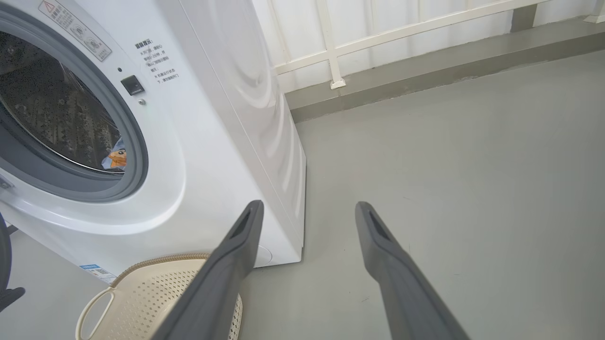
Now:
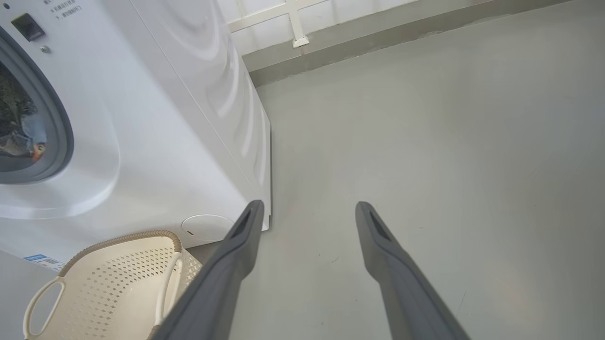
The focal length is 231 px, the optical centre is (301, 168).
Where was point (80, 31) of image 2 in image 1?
[175, 91]
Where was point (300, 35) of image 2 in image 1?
[337, 78]
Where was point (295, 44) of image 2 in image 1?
[332, 86]
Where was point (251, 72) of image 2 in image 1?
[292, 109]
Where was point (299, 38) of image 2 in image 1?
[337, 81]
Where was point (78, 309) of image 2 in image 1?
[121, 320]
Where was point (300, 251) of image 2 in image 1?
[331, 288]
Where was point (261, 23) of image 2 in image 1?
[303, 67]
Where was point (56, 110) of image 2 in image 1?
[141, 146]
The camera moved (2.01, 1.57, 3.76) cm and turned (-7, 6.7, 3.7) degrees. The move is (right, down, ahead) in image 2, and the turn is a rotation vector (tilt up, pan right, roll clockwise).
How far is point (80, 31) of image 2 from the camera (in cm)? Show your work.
Match in image 1: (175, 91)
Lens distortion: too large to triangulate
Estimated depth ≈ 20.7 cm
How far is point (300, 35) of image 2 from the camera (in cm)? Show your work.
Match in image 1: (337, 78)
Lens distortion: small
Without the rotation = (337, 78) rotated by (7, -6.7, -3.7) degrees = (304, 43)
Shift in y = 43 - 35 = 8 px, too small to triangulate
Estimated depth ≈ 93.8 cm
